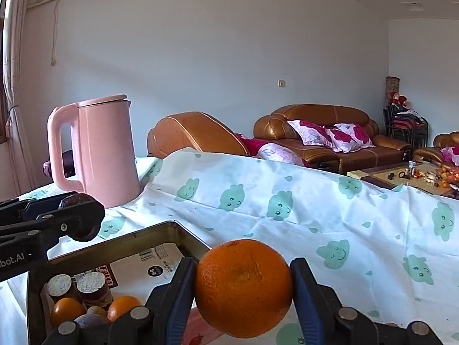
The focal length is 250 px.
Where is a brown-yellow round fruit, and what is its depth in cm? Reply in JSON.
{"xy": [243, 284], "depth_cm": 9.7}
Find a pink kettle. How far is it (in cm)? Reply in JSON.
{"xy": [102, 140], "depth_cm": 41.7}
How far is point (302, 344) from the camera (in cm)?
19.3
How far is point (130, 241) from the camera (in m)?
0.28
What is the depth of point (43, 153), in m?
1.82
